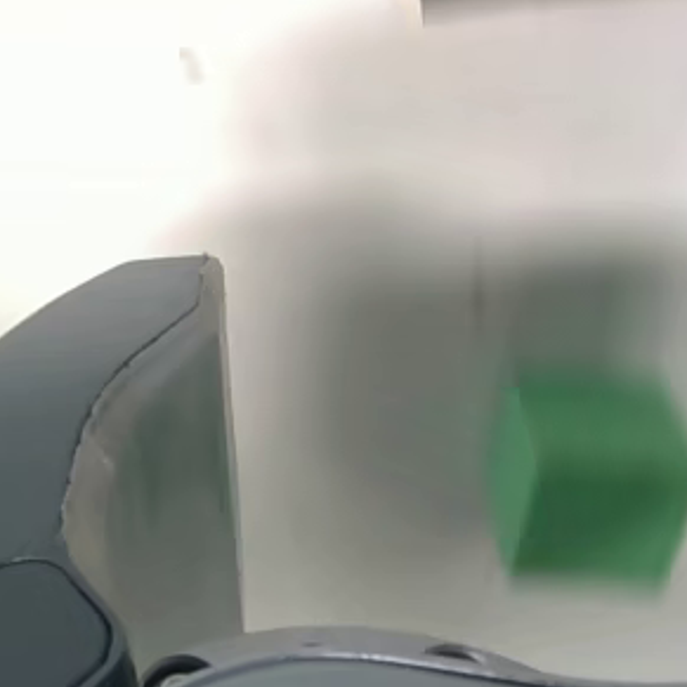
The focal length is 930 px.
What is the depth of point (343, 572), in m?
0.288
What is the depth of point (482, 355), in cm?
24.4
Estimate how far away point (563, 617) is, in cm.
28.8
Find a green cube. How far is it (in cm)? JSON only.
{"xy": [598, 468], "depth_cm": 22.1}
